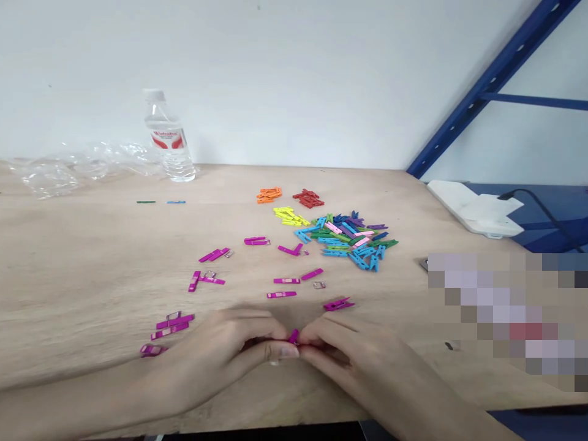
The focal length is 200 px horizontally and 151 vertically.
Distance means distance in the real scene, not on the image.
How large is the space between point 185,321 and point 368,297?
0.223m

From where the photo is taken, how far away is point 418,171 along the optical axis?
0.659 m

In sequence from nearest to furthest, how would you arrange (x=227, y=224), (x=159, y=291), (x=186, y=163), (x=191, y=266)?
1. (x=159, y=291)
2. (x=191, y=266)
3. (x=227, y=224)
4. (x=186, y=163)

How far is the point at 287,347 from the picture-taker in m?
0.178

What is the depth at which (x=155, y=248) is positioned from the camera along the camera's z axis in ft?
0.909

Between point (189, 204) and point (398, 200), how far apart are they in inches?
18.50

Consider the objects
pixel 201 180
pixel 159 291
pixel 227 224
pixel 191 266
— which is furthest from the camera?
pixel 201 180

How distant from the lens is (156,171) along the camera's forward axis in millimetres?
428

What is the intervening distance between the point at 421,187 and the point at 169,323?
0.659m

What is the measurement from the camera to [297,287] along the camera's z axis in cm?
26.4

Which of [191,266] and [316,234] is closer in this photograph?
[191,266]

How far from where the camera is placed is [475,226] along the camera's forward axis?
0.426 metres

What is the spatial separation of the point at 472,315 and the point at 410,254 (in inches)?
4.38

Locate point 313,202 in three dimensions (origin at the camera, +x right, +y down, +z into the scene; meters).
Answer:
(0.039, -0.051, 0.426)

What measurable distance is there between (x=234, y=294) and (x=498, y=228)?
498mm

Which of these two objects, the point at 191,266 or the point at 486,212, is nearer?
the point at 191,266

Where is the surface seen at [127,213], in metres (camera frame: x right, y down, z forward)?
(-0.309, -0.016, 0.323)

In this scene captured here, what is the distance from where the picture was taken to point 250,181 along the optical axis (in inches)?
18.75

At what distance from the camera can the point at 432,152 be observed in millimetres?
612

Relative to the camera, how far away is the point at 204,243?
0.981ft

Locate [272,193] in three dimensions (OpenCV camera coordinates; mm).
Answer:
(-51, -80, 434)

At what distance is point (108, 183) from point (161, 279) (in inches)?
13.59

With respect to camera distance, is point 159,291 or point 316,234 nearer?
point 159,291
